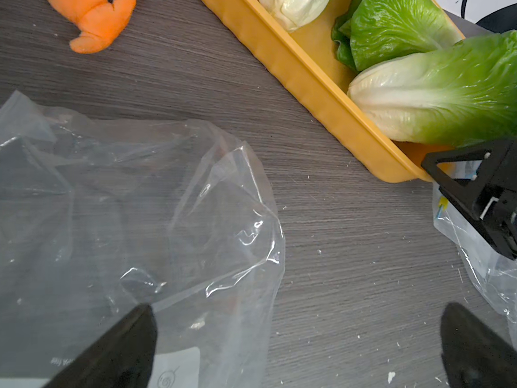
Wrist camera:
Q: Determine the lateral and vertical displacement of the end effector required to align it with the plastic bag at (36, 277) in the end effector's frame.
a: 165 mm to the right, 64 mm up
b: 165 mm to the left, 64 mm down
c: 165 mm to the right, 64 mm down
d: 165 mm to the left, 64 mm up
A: b
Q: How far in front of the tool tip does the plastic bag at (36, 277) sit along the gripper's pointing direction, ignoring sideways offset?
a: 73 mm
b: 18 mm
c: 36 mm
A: a
